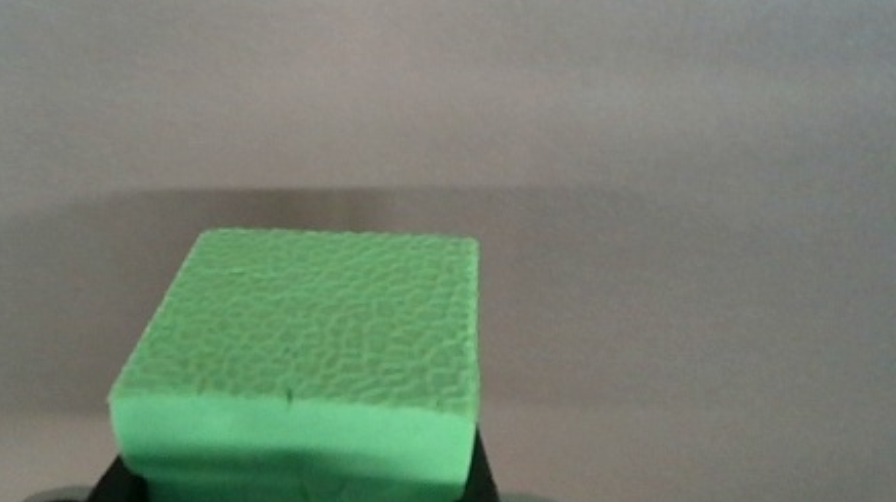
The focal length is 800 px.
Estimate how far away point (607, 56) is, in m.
0.212
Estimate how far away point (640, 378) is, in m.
0.243
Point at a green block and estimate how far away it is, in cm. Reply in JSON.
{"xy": [296, 398], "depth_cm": 12.1}
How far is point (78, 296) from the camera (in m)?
0.231
